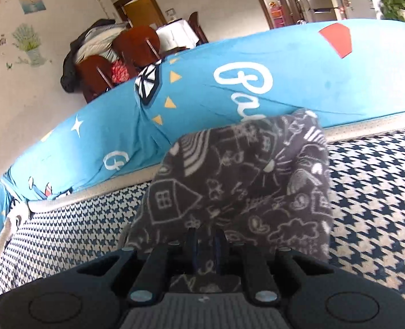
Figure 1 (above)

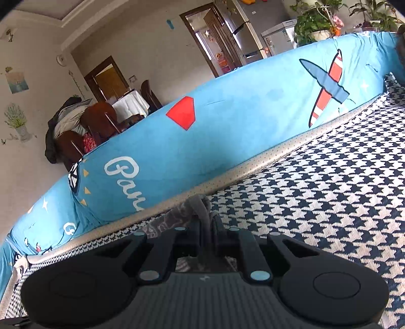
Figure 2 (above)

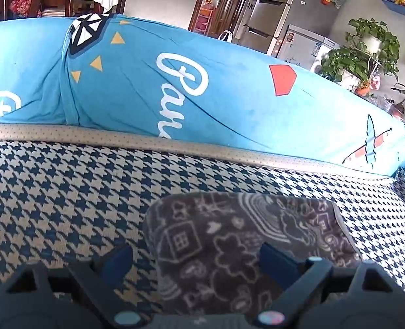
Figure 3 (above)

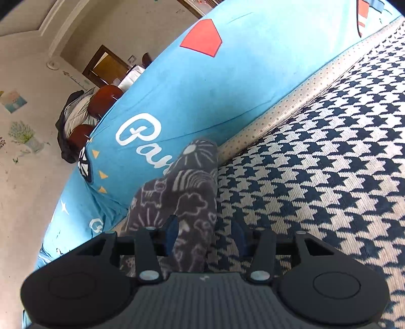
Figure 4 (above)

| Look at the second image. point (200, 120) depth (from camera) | 33.8 cm |
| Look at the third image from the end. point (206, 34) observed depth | 351.2 cm |
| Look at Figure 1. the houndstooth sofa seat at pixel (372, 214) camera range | 16.6 cm |
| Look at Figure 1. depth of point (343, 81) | 25.6 cm |
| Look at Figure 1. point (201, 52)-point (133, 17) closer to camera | point (201, 52) |
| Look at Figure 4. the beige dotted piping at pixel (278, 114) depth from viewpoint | 21.4 cm |
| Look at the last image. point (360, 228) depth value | 9.6 cm |
